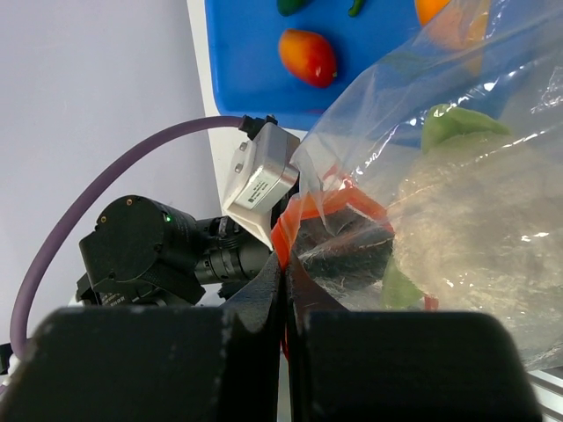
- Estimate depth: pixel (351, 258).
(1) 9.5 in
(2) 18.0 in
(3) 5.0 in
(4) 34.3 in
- (1)
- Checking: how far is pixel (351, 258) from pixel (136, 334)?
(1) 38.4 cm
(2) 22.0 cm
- (2)
